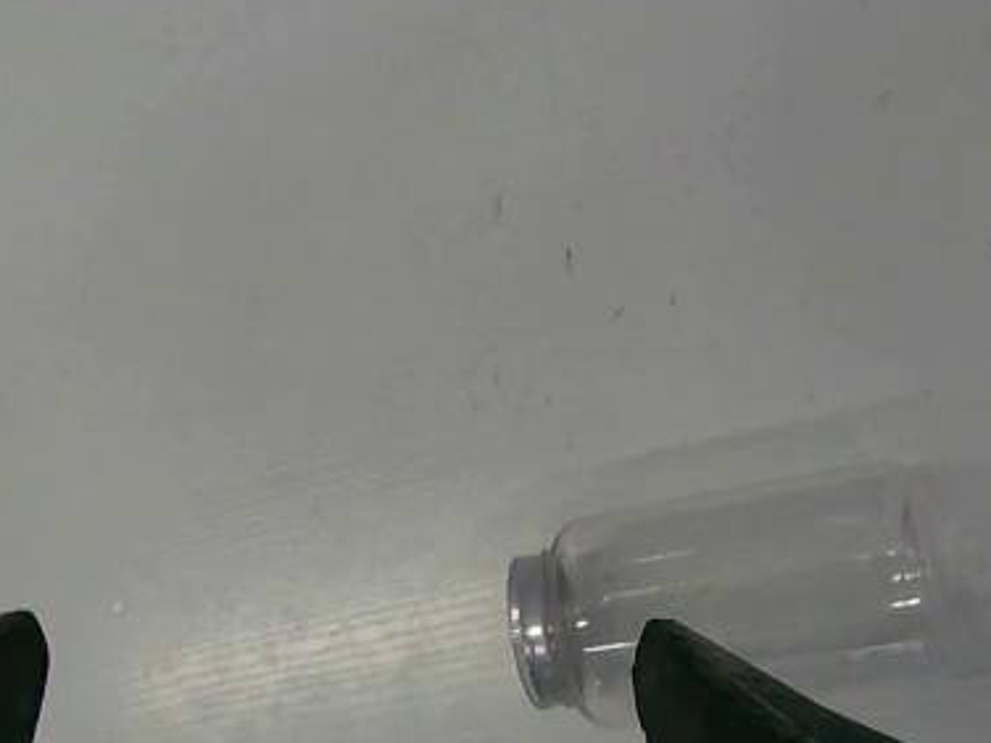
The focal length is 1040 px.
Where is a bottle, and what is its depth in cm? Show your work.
Pixel: (810, 575)
Edge pixels: (513, 639), (931, 553)
Size in the image = sqrt((931 - 513)^2 + (639 - 553)^2) = 427 px
Real size ≈ 14.6 cm
Depth = focal length * real size / size in the image = 1040 * 14.6 / 427 = 35.6 cm
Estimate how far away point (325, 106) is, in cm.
43.6
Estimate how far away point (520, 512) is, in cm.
39.4
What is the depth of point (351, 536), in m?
0.418
